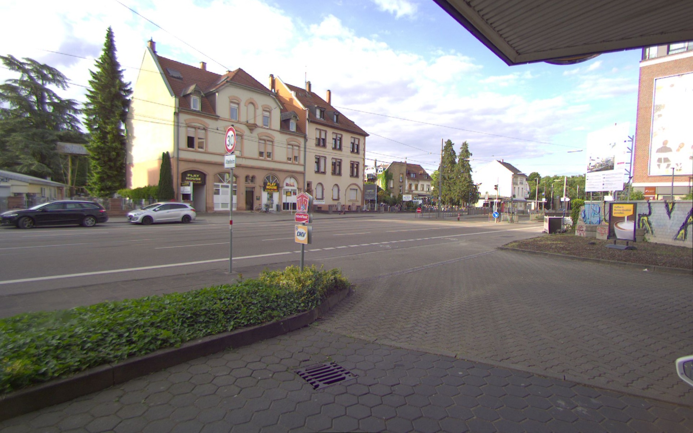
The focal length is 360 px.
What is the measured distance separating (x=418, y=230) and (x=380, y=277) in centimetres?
1409

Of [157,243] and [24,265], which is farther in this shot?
[157,243]

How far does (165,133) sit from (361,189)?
28.3 meters

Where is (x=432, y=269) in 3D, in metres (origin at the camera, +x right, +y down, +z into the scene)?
(2.17, 1.27, 9.27)

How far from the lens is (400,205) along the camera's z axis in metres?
62.9

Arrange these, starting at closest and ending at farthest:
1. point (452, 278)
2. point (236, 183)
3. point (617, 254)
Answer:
point (452, 278), point (617, 254), point (236, 183)

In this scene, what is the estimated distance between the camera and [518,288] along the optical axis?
6.93m

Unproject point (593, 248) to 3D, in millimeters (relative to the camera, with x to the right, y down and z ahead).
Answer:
(7832, 903, 11395)

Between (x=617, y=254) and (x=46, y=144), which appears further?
(x=46, y=144)

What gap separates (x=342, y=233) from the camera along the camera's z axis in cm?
1834

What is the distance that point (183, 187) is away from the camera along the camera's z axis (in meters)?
32.0

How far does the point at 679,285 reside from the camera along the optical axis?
22.5ft

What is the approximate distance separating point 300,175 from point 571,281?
128 feet

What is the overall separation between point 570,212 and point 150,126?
3702 centimetres

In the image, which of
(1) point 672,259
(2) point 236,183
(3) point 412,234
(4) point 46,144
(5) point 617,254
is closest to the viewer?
(1) point 672,259

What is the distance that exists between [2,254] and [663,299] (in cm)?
1532

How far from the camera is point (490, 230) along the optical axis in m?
23.8

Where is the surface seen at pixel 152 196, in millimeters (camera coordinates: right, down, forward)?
(-17493, -1906, 31608)

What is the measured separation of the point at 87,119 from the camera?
3806 centimetres

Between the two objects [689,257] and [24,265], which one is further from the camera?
[689,257]

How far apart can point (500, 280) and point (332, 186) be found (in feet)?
138

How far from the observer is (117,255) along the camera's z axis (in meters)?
10.3

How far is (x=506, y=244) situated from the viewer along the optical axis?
549 inches
